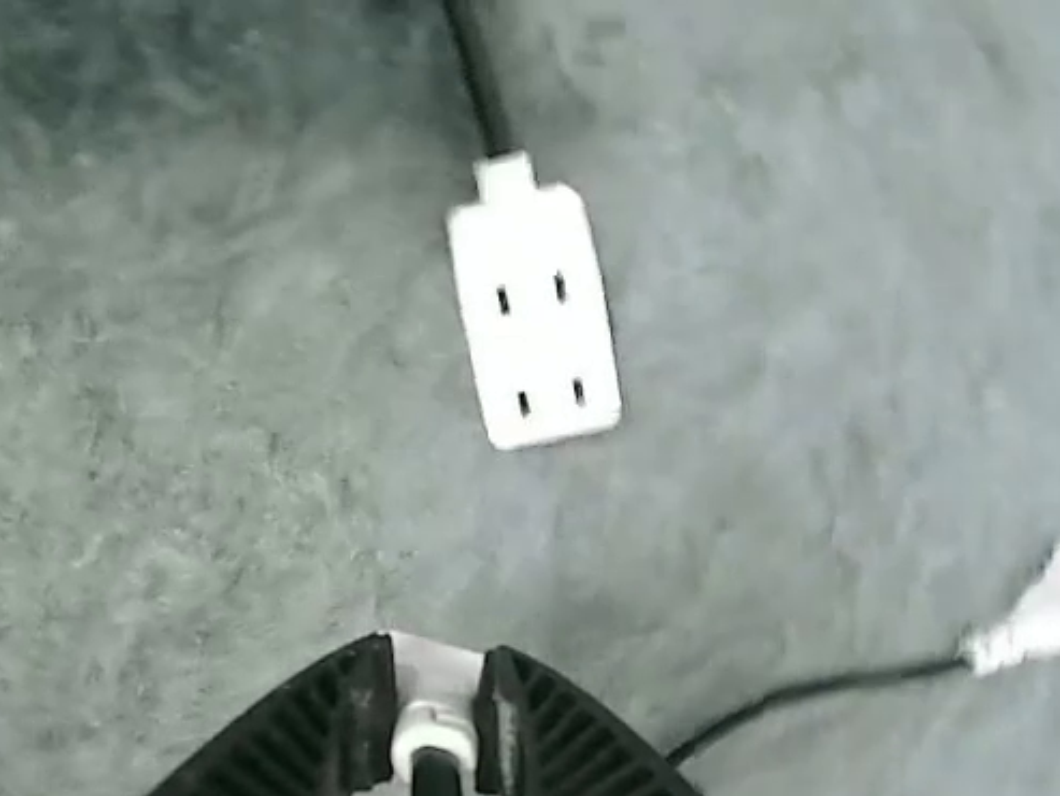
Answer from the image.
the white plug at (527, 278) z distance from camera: 197 millimeters.
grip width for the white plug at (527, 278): 30 millimeters.
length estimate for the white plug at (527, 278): 59 millimeters.
